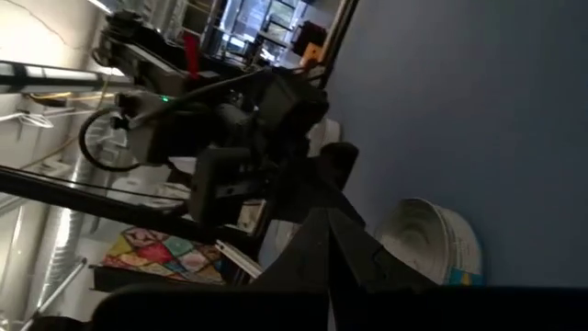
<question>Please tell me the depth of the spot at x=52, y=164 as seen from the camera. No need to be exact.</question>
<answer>143in</answer>
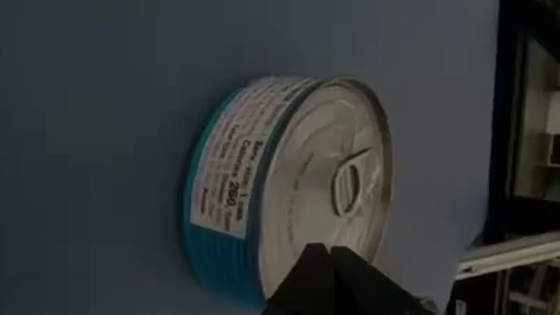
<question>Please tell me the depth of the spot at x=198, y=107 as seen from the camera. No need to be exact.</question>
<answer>6in</answer>
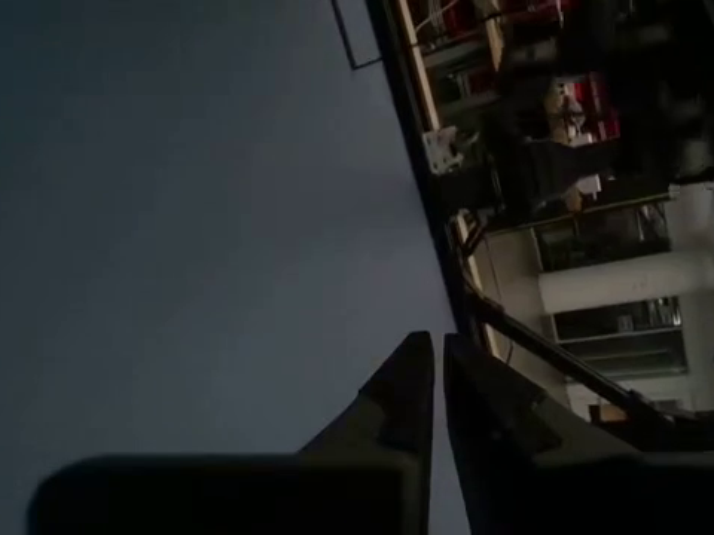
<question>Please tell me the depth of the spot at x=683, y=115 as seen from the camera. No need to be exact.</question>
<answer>11in</answer>
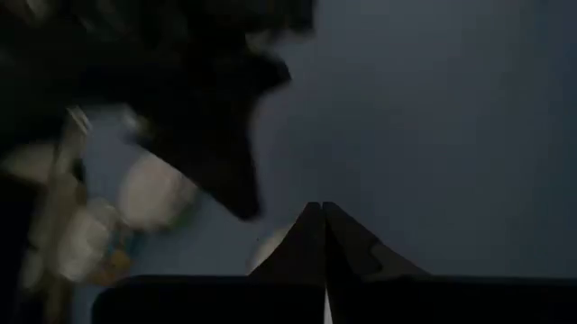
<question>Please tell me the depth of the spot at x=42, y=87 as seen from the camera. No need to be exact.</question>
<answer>3in</answer>
